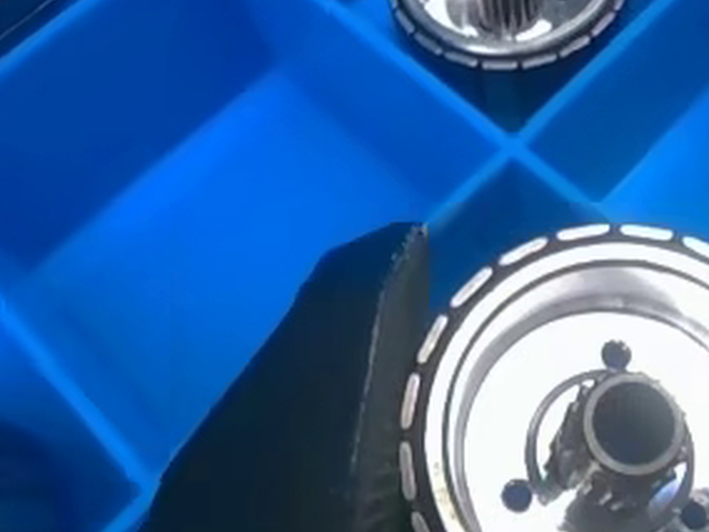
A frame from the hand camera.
### what is distance of the metal roller at [617, 475] to the camera
Tell me briefly.
It's about 84 mm away.

### Not the pixel distance, the real one: how far is point [171, 345] from the metal roller at [617, 475]? Tell me briefly.
About 75 mm, straight-line.

### Along the viewing direction, how far away is point [415, 525]? Tell me briefly.
That's 89 mm.

### How far do you reckon point [498, 513] is from point [223, 256]? Tell me briefly.
Approximately 70 mm.

### Estimate how far point [415, 525] lies from point [460, 365] in the physical scene. Tell me briefly.
It comes to 15 mm.

### Camera-to-point [460, 365] range? Tell me briefly.
92 mm.

### How far away does point [171, 345] sit from the point where this was shot? Tell me briefly.
Point [171, 345] sits about 142 mm away.

